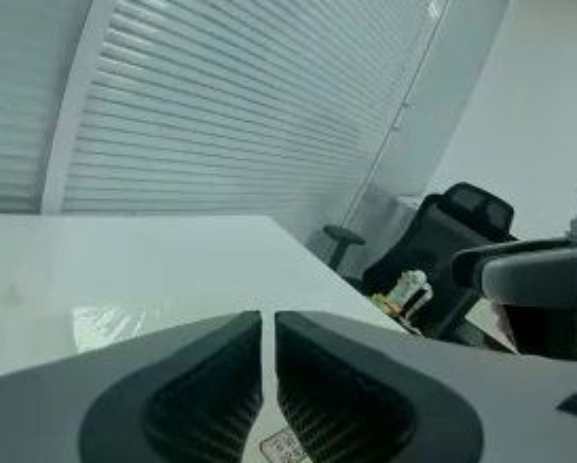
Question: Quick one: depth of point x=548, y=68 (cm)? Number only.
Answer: 154.7

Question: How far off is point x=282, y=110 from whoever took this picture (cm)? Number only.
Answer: 69.0

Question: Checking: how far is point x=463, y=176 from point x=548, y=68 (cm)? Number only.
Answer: 90.4

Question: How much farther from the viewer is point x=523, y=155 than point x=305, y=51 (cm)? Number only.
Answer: 109.1

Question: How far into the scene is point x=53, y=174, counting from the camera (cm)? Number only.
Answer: 39.5

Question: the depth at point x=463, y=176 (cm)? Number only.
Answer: 191.0

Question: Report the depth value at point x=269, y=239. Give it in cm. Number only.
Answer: 67.0

